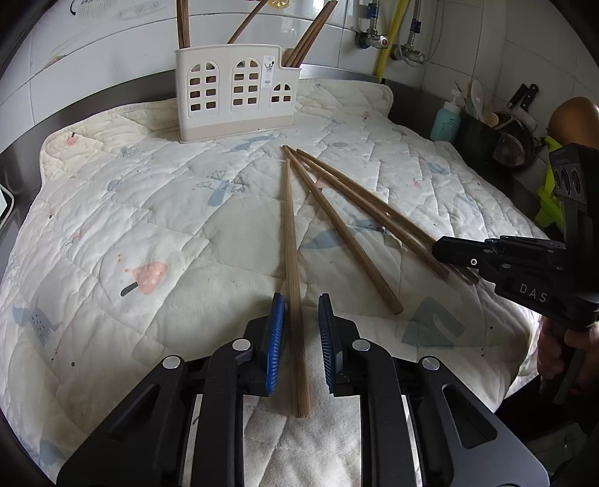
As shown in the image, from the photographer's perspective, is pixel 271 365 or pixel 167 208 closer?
pixel 271 365

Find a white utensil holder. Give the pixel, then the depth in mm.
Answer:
(236, 94), 266 mm

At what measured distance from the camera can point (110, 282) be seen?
11.4cm

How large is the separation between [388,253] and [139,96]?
0.429 meters

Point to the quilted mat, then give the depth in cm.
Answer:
[157,210], 17.0 cm

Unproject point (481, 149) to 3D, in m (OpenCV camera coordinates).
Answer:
(0.426, -0.220, 0.390)

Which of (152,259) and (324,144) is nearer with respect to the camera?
(152,259)

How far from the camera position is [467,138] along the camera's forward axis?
0.411 meters

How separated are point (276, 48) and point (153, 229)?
0.289 m

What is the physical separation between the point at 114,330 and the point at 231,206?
13.2 centimetres

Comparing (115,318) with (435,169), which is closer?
(115,318)

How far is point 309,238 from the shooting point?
16.7 centimetres

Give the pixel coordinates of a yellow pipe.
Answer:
[391, 36]

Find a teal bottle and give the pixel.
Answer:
(446, 124)

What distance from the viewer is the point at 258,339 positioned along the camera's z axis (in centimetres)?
8.2

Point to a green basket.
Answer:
(550, 202)

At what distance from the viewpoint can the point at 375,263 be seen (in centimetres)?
15.7

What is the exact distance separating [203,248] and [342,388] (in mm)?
124

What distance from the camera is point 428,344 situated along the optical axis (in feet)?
0.373

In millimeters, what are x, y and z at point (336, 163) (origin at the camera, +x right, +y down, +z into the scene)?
(42, -95, 264)

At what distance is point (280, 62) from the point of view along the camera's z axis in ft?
0.853

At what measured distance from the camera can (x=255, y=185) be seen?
210 millimetres
